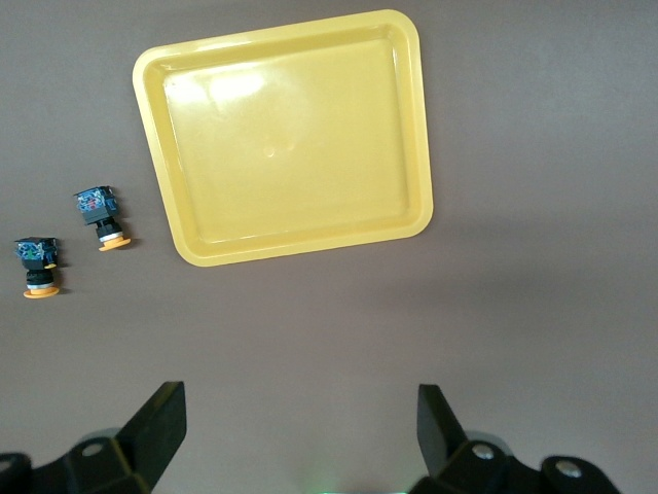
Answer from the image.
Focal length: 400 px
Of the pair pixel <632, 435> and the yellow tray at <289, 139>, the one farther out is pixel <632, 435>.
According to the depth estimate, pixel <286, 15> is 0.465 m from the camera.
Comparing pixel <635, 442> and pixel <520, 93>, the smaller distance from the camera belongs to pixel <520, 93>.
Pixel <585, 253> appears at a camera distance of 0.543 m.
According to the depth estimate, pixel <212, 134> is 0.500 m from the camera.
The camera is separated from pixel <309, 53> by 0.475 m.
